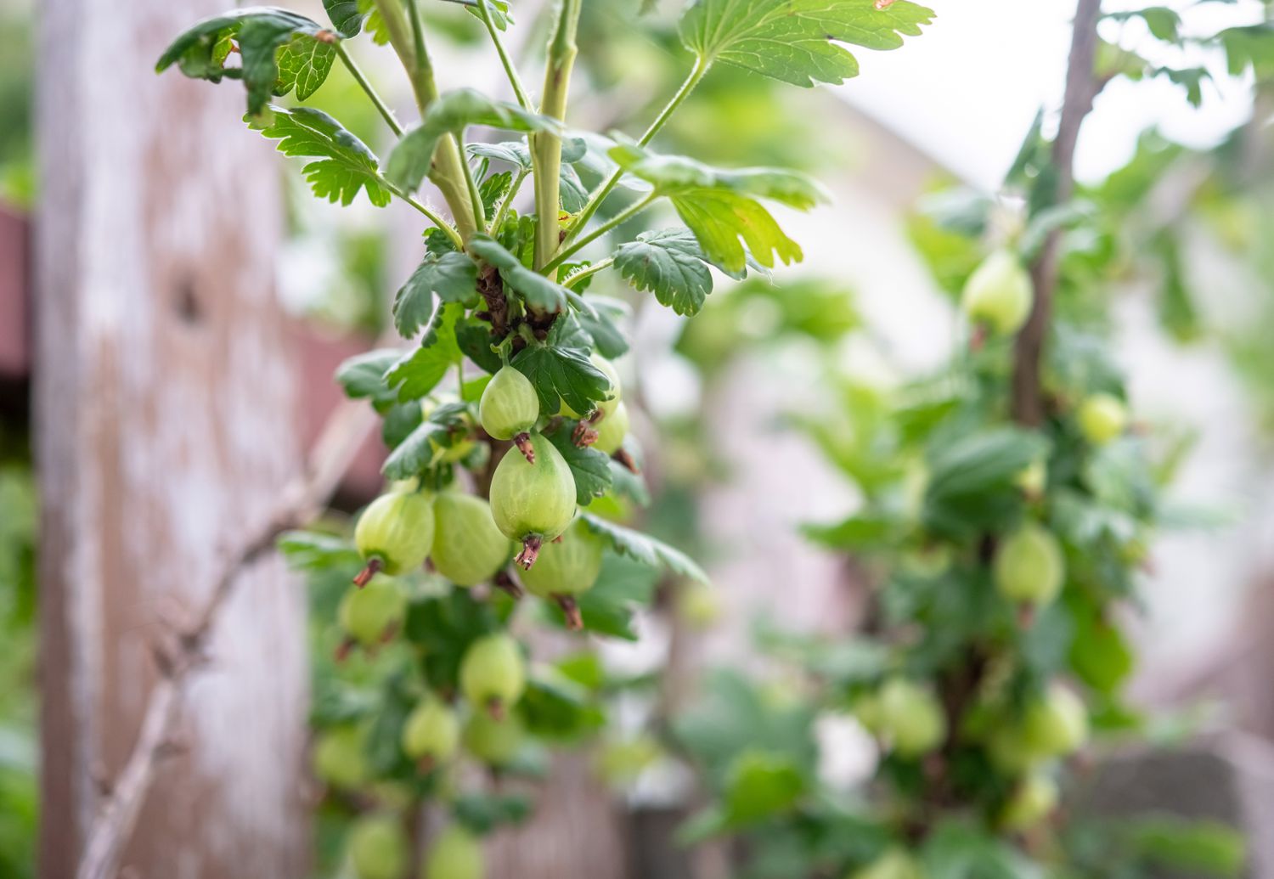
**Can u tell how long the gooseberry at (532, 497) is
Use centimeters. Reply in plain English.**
around 2.4 centimetres

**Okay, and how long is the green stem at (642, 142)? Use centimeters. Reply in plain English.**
Around 4.3 centimetres, longest side.

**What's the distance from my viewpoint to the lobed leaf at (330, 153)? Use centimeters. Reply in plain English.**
It's roughly 30.3 centimetres from the lens.

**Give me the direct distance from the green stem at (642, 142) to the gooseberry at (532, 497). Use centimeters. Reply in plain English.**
About 6.8 centimetres apart.

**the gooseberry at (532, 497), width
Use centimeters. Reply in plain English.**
Maybe 1.5 centimetres.

